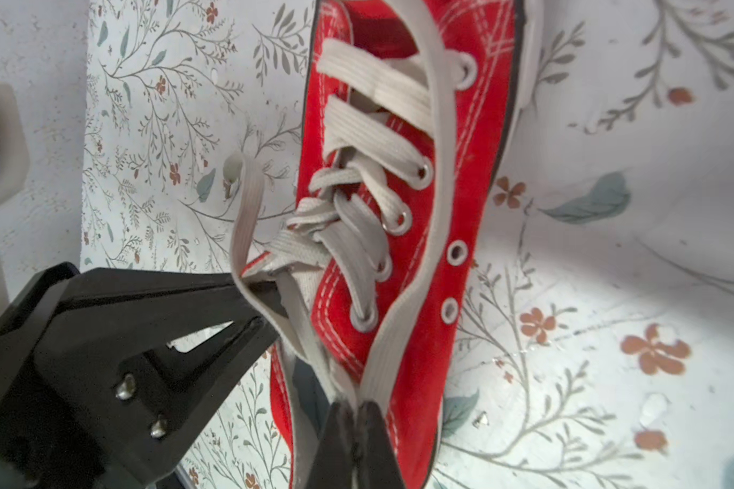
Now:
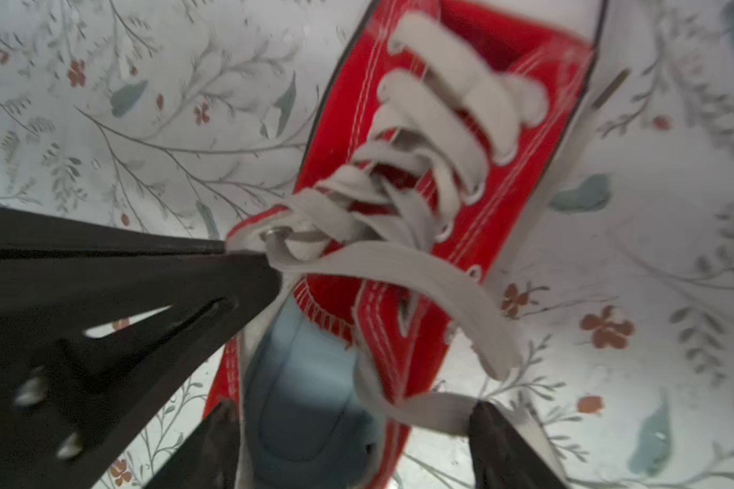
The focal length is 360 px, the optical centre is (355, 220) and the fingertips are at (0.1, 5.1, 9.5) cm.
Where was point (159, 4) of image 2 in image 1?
[211, 106]
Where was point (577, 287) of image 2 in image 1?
[609, 305]
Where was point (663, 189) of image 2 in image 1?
[698, 176]
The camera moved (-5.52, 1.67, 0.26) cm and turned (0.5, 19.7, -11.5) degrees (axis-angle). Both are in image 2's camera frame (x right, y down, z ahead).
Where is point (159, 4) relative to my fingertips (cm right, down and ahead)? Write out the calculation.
Match in image 1: (211, 106)
Lens distortion: small
With the camera's turn undone = (211, 106) rotated by (-0.5, -19.7, 11.5) degrees = (73, 38)
Disparity in x = 73 - 159 = -86 px
Pixels from centre = 73 - 355 = -282 px
Depth = (focal length * move right - pixels from centre * move ahead) / disparity = (360 * (-5.52) - (-282) * 0.26) / (-86) = (-1987.2 - (-73.32)) / (-86) = -1913.88 / (-86) = 22.3 cm
Right of the camera ~ -12.2 cm
Down from the camera ~ -12.5 cm
Offset = (right, down, depth) - fingertips = (-12.2, -12.5, 22.3) - (0.1, 5.1, 9.5) = (-12.3, -17.6, 12.8) cm
Is that point where the fingertips would close? no
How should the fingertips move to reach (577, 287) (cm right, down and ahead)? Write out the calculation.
Match in image 1: (609, 305)
Lens distortion: small
With the camera's turn undone = (609, 305) rotated by (-0.5, -19.7, 11.5) degrees = (438, 326)
Disparity in x = 438 - 577 = -139 px
Pixels from centre = 438 - 355 = 83 px
Depth = (focal length * move right - pixels from centre * move ahead) / disparity = (360 * (-5.52) - 83 * 0.26) / (-139) = (-1987.2 - 21.58) / (-139) = -2008.78 / (-139) = 14.5 cm
Right of the camera ~ 9.0 cm
Down from the camera ~ 2.5 cm
Offset = (right, down, depth) - fingertips = (9.0, 2.5, 14.5) - (0.1, 5.1, 9.5) = (8.9, -2.6, 5.0) cm
Is that point where the fingertips would close? no
